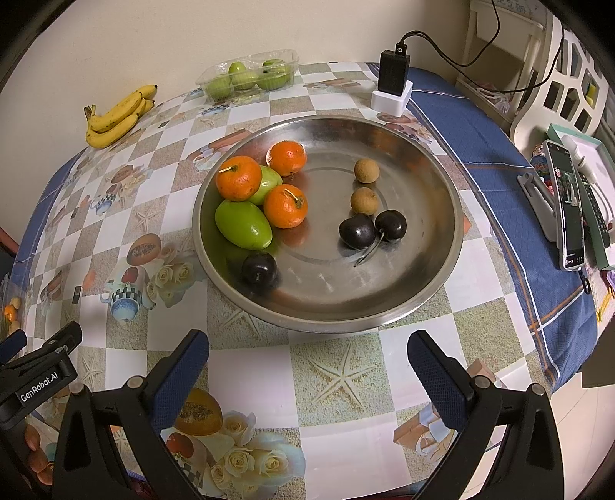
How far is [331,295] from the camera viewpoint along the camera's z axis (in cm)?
17.9

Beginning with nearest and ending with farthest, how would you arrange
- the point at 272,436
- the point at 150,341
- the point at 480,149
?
the point at 272,436 → the point at 150,341 → the point at 480,149

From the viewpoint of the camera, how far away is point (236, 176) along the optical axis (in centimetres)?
16.1

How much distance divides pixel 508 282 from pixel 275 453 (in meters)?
0.248

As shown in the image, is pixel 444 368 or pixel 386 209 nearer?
pixel 444 368

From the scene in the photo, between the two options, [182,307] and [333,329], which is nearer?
[333,329]

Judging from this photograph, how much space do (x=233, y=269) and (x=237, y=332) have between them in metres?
0.050

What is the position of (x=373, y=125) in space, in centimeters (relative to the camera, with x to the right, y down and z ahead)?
(7.3, -15.3, 22.0)

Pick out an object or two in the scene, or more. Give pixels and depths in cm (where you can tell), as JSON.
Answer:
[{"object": "steel bowl", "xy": [442, 246], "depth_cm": 16.6}, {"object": "white chair", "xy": [561, 89]}, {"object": "stand", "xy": [540, 206]}, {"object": "white block", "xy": [388, 102], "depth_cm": 26.9}]

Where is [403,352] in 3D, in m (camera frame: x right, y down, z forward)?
(0.071, 0.065, 0.154)

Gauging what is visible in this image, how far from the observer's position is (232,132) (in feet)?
0.932

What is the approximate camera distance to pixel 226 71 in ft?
1.152

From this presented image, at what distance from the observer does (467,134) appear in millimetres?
262

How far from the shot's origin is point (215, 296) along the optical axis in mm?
185

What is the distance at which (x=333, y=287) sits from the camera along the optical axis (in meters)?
0.182

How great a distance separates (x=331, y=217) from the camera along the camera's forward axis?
209 mm

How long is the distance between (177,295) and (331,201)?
0.546 feet

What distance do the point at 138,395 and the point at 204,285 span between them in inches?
5.65
